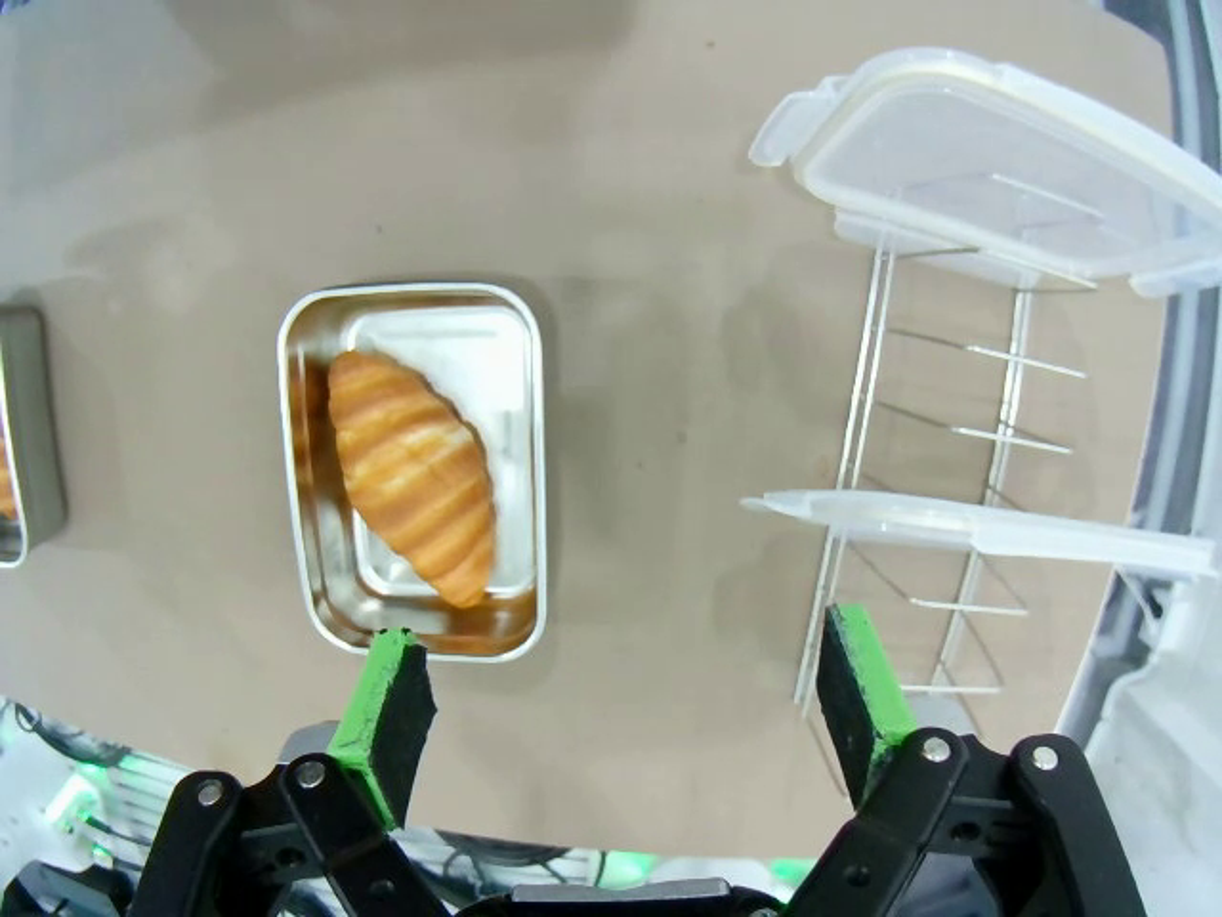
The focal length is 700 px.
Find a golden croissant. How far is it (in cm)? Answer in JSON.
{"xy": [413, 463], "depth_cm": 32.7}
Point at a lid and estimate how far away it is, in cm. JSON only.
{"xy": [940, 151], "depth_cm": 22.5}
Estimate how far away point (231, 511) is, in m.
0.383
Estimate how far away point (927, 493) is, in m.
0.365
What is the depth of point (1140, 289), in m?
0.279
